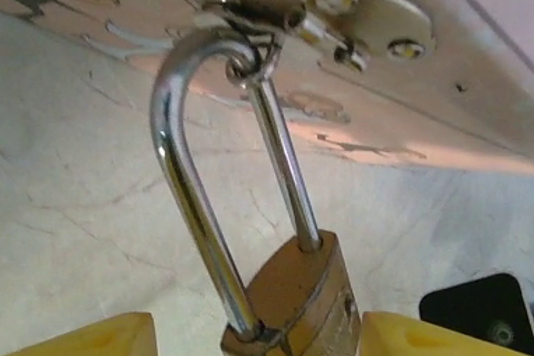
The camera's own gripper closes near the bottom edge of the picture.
the small brass padlock @ (291,335) gripper-relative location: 0 cm to the right / 1 cm up / 1 cm back
